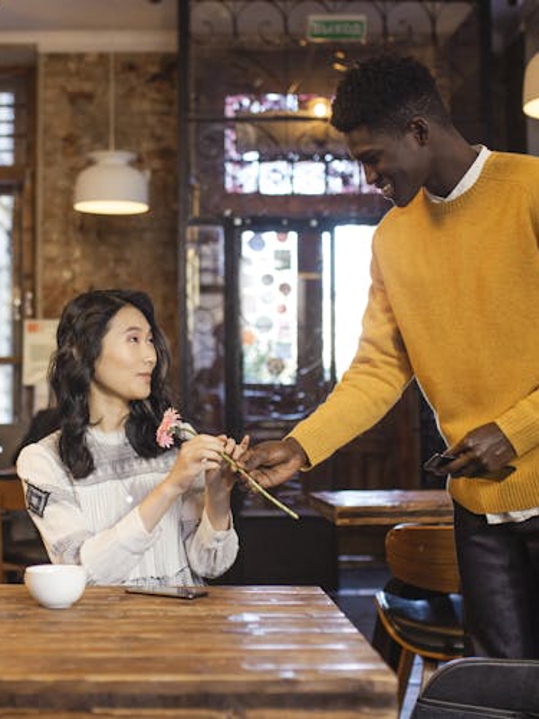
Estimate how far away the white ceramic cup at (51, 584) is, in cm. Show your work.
Opposite edges: (24, 581), (87, 581)
Real size ~ 9.9 cm
Size in pixels = 87 - 24 = 63 px
Focal length ~ 1040 px
Distance from the camera = focal length * real size / size in pixels = 1040 * 9.9 / 63 = 163.4 cm
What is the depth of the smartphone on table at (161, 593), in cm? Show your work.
Opposite edges: (126, 593), (208, 594)
Real size ~ 13.7 cm
Size in pixels = sqrt((208 - 126)**2 + (594 - 593)**2) = 82 px
Distance from the camera = focal length * real size / size in pixels = 1040 * 13.7 / 82 = 173.8 cm
